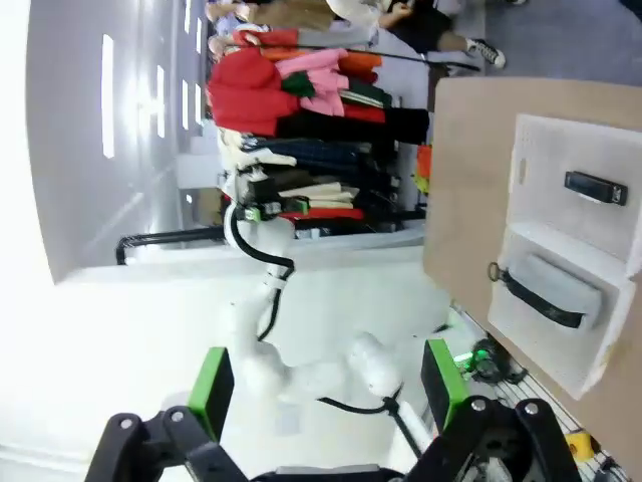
Which one is closer up, point [568, 242] or point [406, 324]? Answer: That would be point [568, 242].
Which one is closer up, point [565, 109] or point [30, 112]? Answer: That would be point [565, 109].
Is point [342, 261] nearer than 300 centimetres to the camera or not? Answer: yep
How far is point [377, 296] away from point [565, 109]? Answer: It comes to 177 centimetres.
How much distance separates the camera from point [140, 239]? Answer: Around 204 centimetres.
Along the viewing direction, how far away is point [377, 296]? Answer: 221 centimetres or so.
